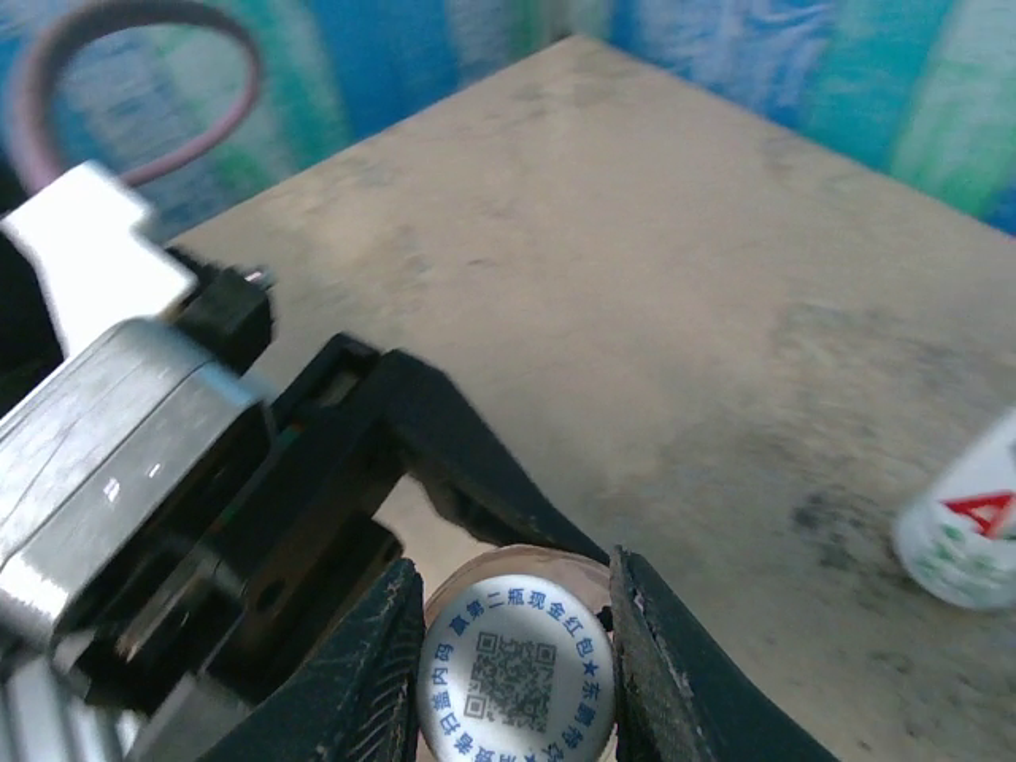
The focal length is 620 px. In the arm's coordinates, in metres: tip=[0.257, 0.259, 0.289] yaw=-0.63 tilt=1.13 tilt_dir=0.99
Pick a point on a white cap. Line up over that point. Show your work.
White cap: at (516, 659)
Going straight down, the gripper lands at: (517, 589)
Offset right in the picture ≈ 0.000 m
Offset up in the picture ≈ -0.010 m
Picture right, in the arm's axes = (cos(yaw), sin(yaw)) = (cos(-0.63), sin(-0.63)) = (0.808, -0.589)
Picture up, in the arm's axes = (-sin(yaw), cos(yaw)) = (0.589, 0.808)
Move = offset right × picture right + offset up × picture up = 0.000 × (0.808, -0.589) + (-0.010) × (0.589, 0.808) = (-0.006, -0.008) m
Goal = tip + move = (0.257, 0.259) + (-0.006, -0.008) = (0.251, 0.251) m
Distance to move = √((-0.006)² + (-0.008)²) = 0.010 m
Lined up before moving (within 0.02 m)? 0.010 < 0.02, so yes
